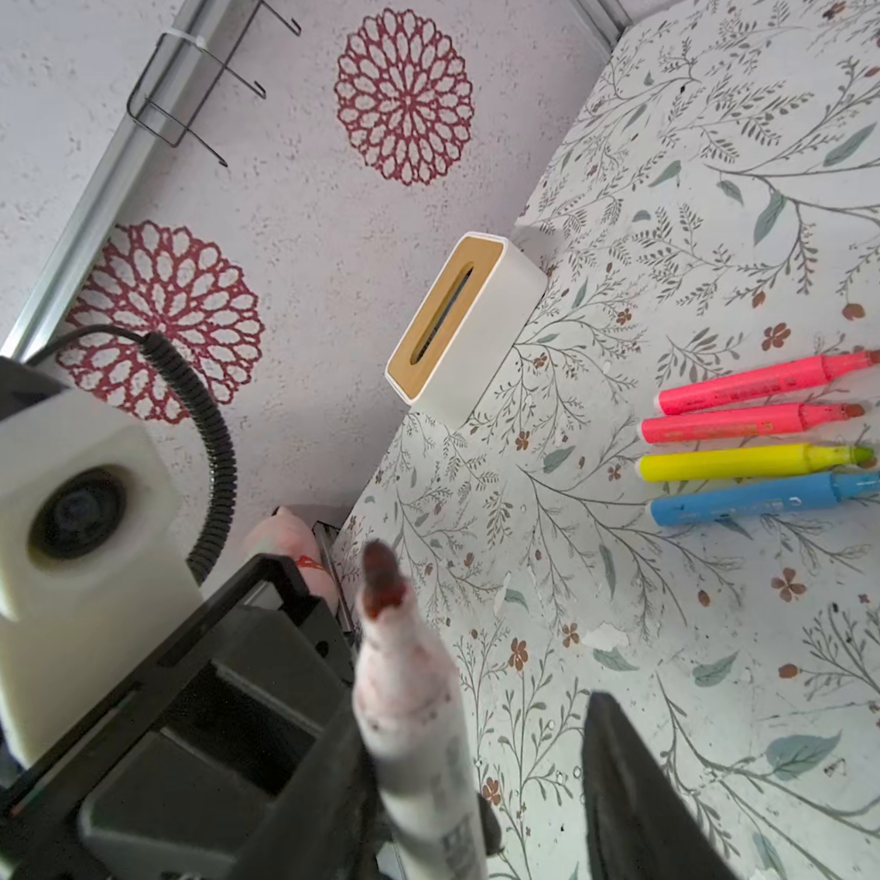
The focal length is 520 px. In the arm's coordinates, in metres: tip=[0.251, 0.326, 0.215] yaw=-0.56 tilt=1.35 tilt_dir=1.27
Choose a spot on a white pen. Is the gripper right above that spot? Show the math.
White pen: pixel (412, 738)
Going straight down, the gripper lands at: (877, 833)
Offset right in the picture ≈ 0.014 m, ignoring height (the point only appears left of the landing spot because of the viewpoint)
Offset up in the picture ≈ -0.010 m, ignoring height (the point only appears above the landing spot because of the viewpoint)
Picture right, in the arm's axes = (cos(yaw), sin(yaw)) = (cos(-0.56), sin(-0.56)) = (0.847, -0.531)
Picture up, in the arm's axes = (-sin(yaw), cos(yaw)) = (0.531, 0.847)
Move = offset right × picture right + offset up × picture up = 0.014 × (0.847, -0.531) + (-0.010) × (0.531, 0.847) = (0.007, -0.016) m
Goal = tip + move = (0.251, 0.326) + (0.007, -0.016) = (0.258, 0.310) m
Distance to move = √(0.007² + (-0.016)²) = 0.017 m
Lined up (within 0.02 m)? 0.017 < 0.02, so yes
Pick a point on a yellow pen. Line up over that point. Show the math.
Yellow pen: pixel (752, 462)
Going straight down, the gripper lands at: (877, 833)
Offset right in the picture ≈ 0.018 m, ignoring height (the point only appears left of the landing spot because of the viewpoint)
Offset up in the picture ≈ 0.145 m
Picture right, in the arm's axes = (cos(yaw), sin(yaw)) = (cos(-0.56), sin(-0.56)) = (0.847, -0.531)
Picture up, in the arm's axes = (-sin(yaw), cos(yaw)) = (0.531, 0.847)
Move = offset right × picture right + offset up × picture up = 0.018 × (0.847, -0.531) + 0.145 × (0.531, 0.847) = (0.092, 0.113) m
Goal = tip + move = (0.251, 0.326) + (0.092, 0.113) = (0.343, 0.439) m
Distance to move = √(0.092² + 0.113²) = 0.146 m
Already lined up (within 0.02 m)? 0.146 ≥ 0.02, so no
